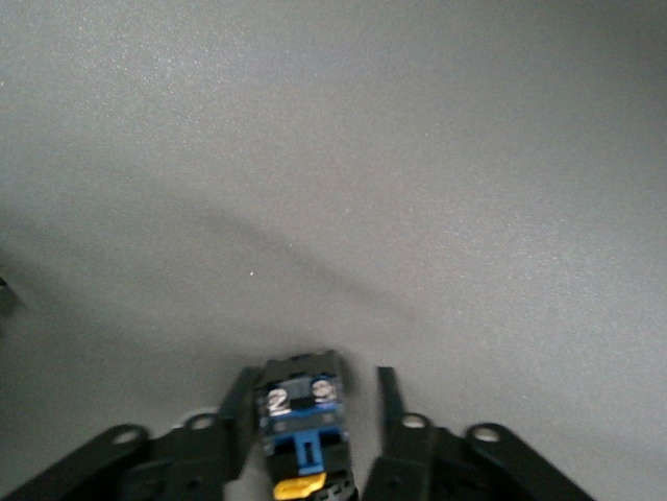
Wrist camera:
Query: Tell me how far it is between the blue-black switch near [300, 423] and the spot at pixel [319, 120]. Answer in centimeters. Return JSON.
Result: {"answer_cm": 11.9}
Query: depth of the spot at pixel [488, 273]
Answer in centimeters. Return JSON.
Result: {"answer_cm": 17.8}
